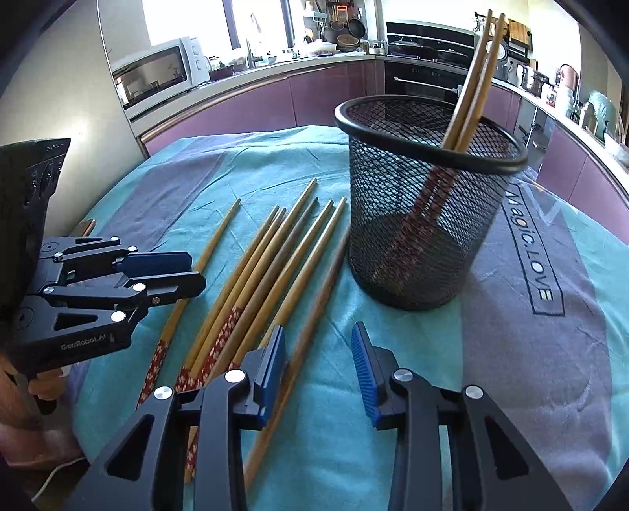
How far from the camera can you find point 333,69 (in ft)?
3.668

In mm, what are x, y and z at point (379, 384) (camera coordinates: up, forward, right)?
(-39, 77, 23)

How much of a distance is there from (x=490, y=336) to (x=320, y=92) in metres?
1.481

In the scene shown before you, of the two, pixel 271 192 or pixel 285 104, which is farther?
pixel 285 104

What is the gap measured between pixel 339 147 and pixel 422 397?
0.255 metres

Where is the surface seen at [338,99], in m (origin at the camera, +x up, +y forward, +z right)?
(1.173, 1.324, 0.151)

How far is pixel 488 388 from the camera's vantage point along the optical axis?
3.76 inches

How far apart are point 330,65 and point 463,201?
1.598m

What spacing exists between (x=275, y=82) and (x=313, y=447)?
1.148 metres

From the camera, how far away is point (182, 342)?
13.4 centimetres

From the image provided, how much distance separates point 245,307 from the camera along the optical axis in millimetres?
142

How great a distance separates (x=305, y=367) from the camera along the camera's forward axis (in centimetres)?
12.1

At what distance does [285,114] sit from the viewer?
94.1cm

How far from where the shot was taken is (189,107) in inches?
20.98

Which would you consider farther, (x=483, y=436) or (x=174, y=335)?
(x=174, y=335)

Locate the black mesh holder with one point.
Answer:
(429, 204)

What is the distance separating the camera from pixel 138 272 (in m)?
0.140

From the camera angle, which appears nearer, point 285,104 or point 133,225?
point 133,225
